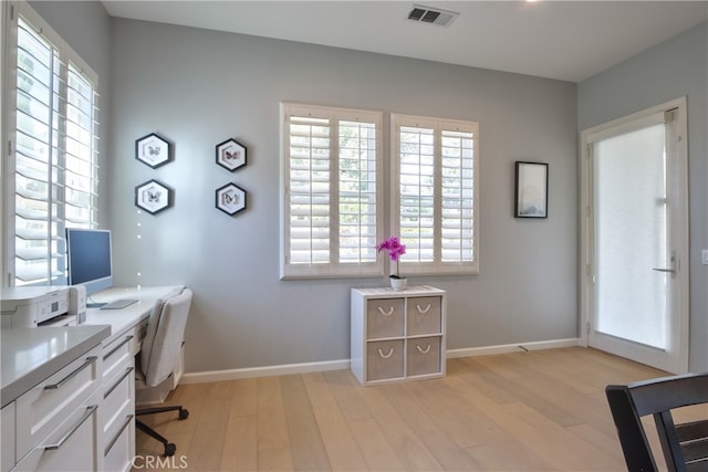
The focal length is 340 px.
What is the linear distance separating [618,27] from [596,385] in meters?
2.93

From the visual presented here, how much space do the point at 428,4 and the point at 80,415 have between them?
3.04 metres

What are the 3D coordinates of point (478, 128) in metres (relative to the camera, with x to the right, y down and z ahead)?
(1.25, -1.08, 3.41)

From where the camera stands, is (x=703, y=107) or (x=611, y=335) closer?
(x=703, y=107)

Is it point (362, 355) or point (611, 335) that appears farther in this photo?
point (611, 335)

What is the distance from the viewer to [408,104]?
3.26m

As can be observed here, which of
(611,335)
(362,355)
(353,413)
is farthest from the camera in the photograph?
(611,335)

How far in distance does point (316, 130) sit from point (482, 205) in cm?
181

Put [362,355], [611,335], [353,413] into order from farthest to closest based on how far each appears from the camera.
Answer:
[611,335], [362,355], [353,413]

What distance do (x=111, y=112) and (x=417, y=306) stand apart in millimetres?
2905

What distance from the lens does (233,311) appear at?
2867 millimetres

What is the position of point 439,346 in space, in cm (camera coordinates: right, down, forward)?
(74, 96, 296)

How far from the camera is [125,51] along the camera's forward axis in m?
2.67

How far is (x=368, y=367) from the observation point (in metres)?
2.79

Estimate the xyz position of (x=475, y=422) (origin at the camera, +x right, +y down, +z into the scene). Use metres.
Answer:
(0.79, 1.21, 2.21)

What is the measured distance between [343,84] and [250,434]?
283 cm

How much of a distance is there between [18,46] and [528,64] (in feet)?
12.7

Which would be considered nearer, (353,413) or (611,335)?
(353,413)

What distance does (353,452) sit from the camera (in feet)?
6.26

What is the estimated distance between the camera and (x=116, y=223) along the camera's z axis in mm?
2652

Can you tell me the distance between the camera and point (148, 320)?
1937 mm

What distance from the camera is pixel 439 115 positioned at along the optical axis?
3.33 m

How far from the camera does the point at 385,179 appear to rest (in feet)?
10.4
